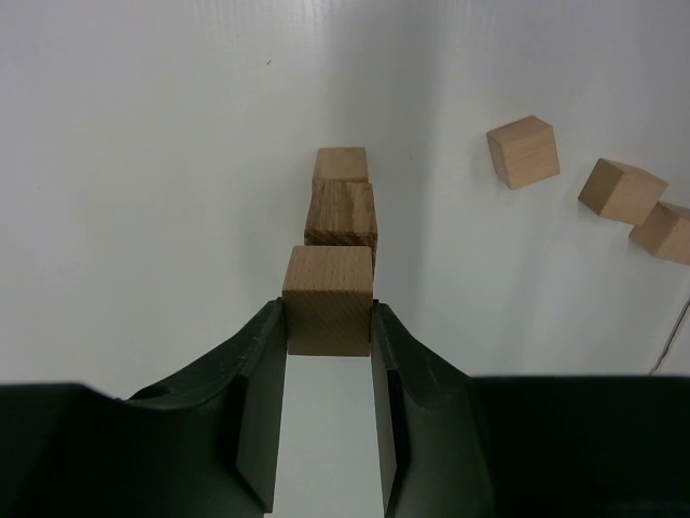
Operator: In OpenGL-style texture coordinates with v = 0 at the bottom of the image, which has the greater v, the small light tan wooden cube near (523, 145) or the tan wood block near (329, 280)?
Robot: The small light tan wooden cube
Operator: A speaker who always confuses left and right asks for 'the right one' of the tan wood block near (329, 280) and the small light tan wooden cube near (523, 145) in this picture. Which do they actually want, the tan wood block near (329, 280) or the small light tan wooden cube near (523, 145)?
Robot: The tan wood block
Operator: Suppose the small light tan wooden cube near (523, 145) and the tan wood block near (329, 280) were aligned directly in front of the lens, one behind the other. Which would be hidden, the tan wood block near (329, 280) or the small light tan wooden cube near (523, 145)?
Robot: The small light tan wooden cube
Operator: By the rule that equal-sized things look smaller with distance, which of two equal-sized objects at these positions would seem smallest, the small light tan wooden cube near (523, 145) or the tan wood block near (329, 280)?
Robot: The small light tan wooden cube
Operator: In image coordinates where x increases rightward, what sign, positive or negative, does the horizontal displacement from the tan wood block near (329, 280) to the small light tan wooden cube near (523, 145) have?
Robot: Positive
